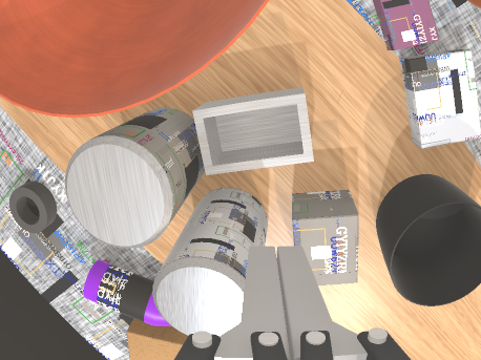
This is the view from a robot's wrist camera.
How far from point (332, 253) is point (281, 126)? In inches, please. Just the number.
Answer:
4
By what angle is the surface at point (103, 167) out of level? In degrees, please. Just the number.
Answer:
0
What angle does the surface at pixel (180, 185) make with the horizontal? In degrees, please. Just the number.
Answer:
90
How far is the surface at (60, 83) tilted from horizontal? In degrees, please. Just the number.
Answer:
61
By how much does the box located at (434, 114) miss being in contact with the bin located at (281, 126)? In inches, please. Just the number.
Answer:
3
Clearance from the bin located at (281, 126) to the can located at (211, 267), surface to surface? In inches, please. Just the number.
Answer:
1
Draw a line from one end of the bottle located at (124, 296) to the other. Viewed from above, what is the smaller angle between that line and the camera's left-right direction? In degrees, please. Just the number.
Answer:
17
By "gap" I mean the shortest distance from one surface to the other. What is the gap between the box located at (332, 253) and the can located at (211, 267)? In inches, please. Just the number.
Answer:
1
